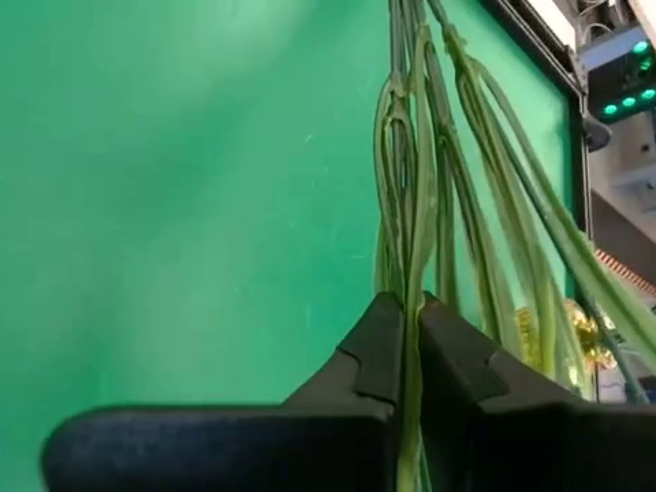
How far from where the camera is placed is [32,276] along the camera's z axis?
0.214 metres

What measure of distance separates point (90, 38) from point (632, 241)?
3.434 metres

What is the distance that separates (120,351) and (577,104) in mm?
684

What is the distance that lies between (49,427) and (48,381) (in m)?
0.020

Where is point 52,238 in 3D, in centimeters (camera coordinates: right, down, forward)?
(-13.4, -0.4, 22.2)

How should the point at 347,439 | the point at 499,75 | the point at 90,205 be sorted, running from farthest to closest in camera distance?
the point at 499,75 > the point at 90,205 > the point at 347,439

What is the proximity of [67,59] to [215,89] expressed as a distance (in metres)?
0.083

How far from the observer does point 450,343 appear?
0.247ft

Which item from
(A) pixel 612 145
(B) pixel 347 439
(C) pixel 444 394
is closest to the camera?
(B) pixel 347 439

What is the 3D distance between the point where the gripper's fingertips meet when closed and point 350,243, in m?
0.225

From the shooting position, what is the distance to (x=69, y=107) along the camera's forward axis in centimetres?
23.9

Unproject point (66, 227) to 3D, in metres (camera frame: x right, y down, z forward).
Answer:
(-0.130, -0.009, 0.227)

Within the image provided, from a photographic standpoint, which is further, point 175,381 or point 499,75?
point 499,75

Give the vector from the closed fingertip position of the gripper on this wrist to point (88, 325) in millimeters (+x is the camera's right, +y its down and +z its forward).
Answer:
(-134, 22, 115)

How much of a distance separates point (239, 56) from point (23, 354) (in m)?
0.221

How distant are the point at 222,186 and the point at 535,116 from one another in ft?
1.512

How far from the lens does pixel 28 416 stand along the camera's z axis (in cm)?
20.3

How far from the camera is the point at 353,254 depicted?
333 millimetres

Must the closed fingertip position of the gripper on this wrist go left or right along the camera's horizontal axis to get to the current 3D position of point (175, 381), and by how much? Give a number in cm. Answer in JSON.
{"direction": "left", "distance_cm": 9.8}

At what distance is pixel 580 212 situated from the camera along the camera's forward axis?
580 mm

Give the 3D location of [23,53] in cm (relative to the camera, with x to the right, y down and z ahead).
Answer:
(-15.4, -9.8, 23.2)

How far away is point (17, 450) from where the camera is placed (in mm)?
198

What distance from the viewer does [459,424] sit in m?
0.066

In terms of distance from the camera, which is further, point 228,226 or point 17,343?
point 228,226

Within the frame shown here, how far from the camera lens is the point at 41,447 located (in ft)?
0.670

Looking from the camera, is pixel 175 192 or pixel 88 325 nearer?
pixel 88 325

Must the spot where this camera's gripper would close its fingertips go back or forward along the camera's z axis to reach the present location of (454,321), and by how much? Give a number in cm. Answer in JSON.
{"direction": "back", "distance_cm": 2.4}
